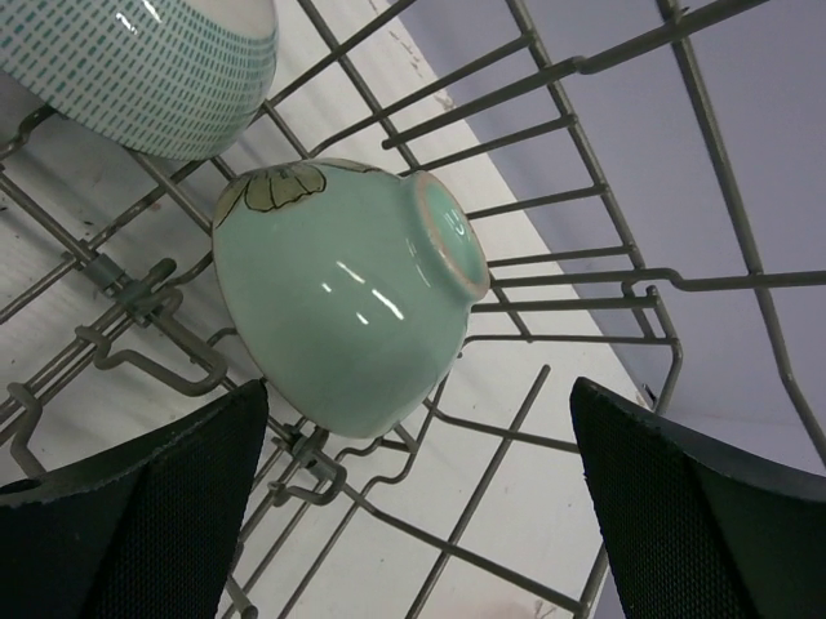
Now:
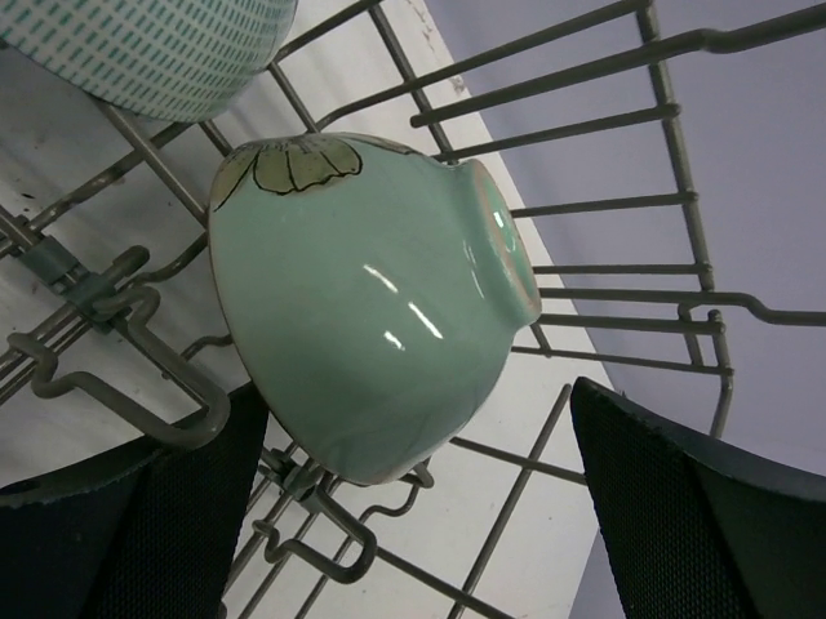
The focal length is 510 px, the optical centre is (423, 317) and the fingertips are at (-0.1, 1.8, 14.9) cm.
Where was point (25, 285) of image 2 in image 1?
[88, 293]
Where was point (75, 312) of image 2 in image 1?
[122, 310]
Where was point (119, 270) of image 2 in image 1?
[154, 277]
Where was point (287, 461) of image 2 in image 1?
[296, 433]
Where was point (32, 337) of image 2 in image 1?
[92, 328]
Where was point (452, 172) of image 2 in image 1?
[400, 183]
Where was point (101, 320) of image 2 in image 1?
[141, 315]
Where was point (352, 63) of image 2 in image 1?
[346, 98]
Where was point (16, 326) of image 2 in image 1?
[81, 323]
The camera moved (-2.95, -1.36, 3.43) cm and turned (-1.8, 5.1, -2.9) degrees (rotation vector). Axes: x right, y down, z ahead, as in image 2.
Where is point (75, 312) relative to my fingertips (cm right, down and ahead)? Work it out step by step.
Match in image 1: (122, 310)
Lens distortion: small
Without the rotation = (122, 310) rotated by (1.8, -5.1, 2.9) degrees = (58, 276)
Disparity in y = 276 - 312 = -36 px
Pixels from centre = 276 - 317 = -41 px
Depth = (focal length * move down - pixels from centre * move ahead) / disparity = (510 * (-1.36) - (-41) * 3.43) / (-36) = (-693.6 - (-140.63)) / (-36) = -552.97 / (-36) = 15.4 cm
Right of the camera ≈ -10.7 cm
Down from the camera ≈ -0.1 cm
Offset = (right, down, depth) - fingertips = (-10.7, -0.1, 15.4) - (-0.1, 1.8, 14.9) = (-10.6, -1.9, 0.5) cm
Between the fingers? no
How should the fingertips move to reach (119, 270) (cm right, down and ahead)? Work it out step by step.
Match in image 1: (154, 277)
Lens distortion: small
Without the rotation = (154, 277) rotated by (1.8, -5.1, 2.9) degrees = (95, 243)
Disparity in y = 243 - 270 = -27 px
Pixels from centre = 243 - 317 = -74 px
Depth = (focal length * move down - pixels from centre * move ahead) / disparity = (510 * (-1.36) - (-74) * 3.43) / (-27) = (-693.6 - (-253.82)) / (-27) = -439.78 / (-27) = 16.3 cm
Right of the camera = (x - centre x) * depth / focal length = (119 - 423) * 16.3 / 510 = -9.7 cm
Down from the camera = (y - centre y) * depth / focal length = (270 - 317) * 16.3 / 510 = -1.5 cm
Offset = (right, down, depth) - fingertips = (-9.7, -1.5, 16.3) - (-0.1, 1.8, 14.9) = (-9.6, -3.3, 1.4) cm
Between the fingers? no
